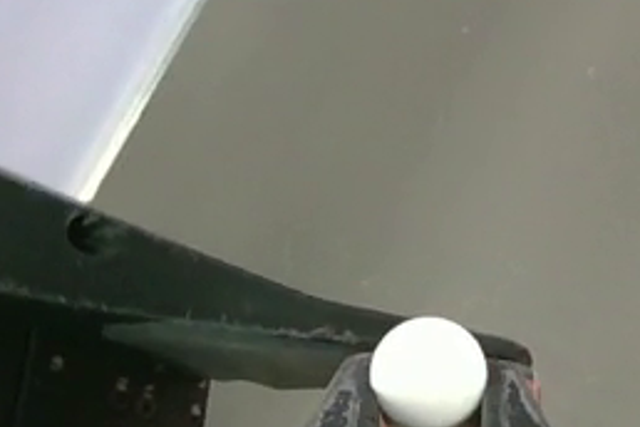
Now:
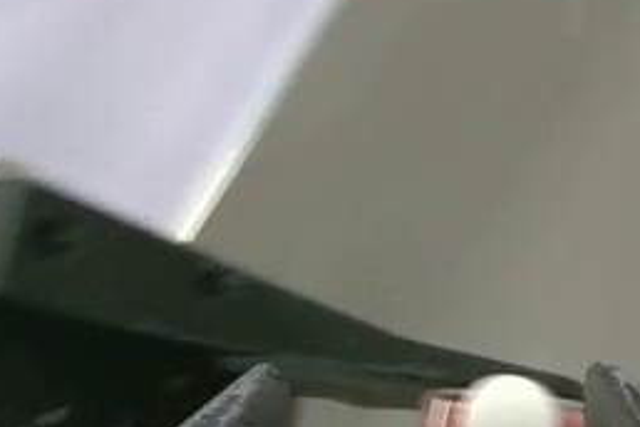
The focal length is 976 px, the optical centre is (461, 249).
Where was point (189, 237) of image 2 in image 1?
[94, 191]
